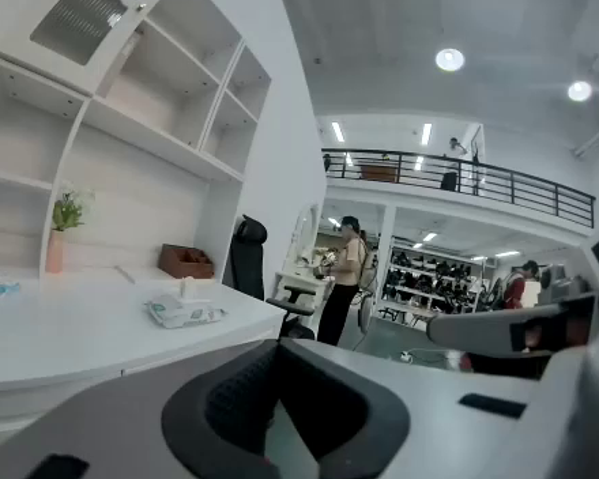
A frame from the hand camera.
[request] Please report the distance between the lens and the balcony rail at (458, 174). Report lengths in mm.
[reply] 3806 millimeters.
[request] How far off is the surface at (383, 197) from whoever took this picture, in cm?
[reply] 417.1 centimeters.
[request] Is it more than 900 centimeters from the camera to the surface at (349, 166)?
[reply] No.
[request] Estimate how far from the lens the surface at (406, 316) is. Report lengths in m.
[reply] 4.080 meters.
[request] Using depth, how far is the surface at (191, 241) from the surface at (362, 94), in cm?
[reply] 480.3 centimeters.
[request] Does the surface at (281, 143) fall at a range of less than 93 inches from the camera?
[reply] Yes.
